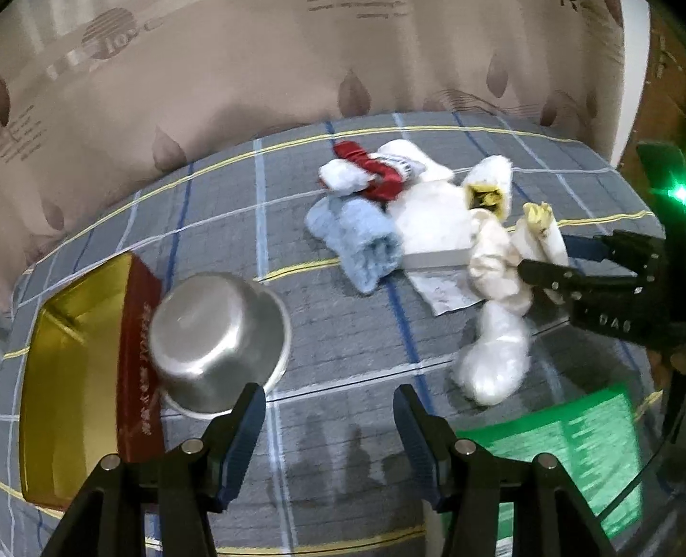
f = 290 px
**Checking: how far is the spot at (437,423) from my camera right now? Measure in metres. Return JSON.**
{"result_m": 0.084}

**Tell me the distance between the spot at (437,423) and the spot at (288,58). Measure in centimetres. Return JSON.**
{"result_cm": 42.3}

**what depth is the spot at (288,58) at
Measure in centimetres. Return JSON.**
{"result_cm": 30.8}

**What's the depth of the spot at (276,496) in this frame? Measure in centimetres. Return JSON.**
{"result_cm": 14.3}

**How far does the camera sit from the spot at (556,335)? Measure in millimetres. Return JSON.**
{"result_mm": 191}

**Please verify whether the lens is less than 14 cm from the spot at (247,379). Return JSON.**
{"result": false}

